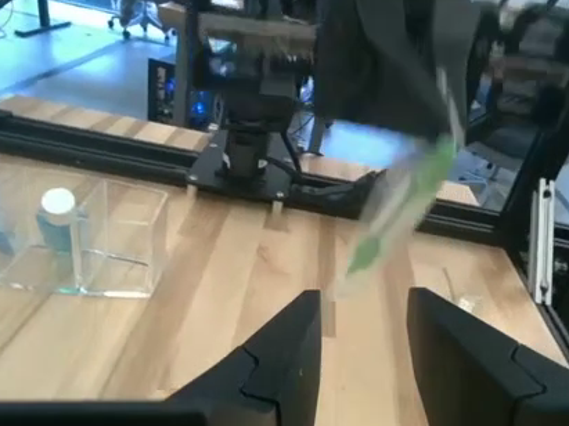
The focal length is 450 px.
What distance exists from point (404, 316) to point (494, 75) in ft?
0.935

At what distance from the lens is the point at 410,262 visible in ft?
1.695

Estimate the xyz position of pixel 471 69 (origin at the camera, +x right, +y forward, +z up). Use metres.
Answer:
(0.084, 0.194, 0.064)

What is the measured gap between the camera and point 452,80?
0.153m

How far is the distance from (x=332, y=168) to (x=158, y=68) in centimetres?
198.1

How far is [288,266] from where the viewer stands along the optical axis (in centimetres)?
47.8

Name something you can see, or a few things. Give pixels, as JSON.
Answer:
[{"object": "green toothbrush", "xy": [398, 212]}]

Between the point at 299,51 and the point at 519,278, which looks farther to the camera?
the point at 519,278

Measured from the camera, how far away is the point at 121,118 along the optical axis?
73.2cm

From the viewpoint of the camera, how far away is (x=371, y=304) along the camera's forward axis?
0.442 meters

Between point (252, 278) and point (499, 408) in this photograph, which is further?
point (252, 278)

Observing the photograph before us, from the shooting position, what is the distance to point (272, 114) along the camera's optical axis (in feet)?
1.732

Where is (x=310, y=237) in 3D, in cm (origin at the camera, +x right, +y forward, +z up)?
(3.2, 53.3, -2.9)

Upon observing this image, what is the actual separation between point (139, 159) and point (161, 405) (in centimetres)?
59.1

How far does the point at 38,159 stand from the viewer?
585mm

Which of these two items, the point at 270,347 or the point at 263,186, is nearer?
the point at 270,347

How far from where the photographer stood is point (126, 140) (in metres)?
0.635
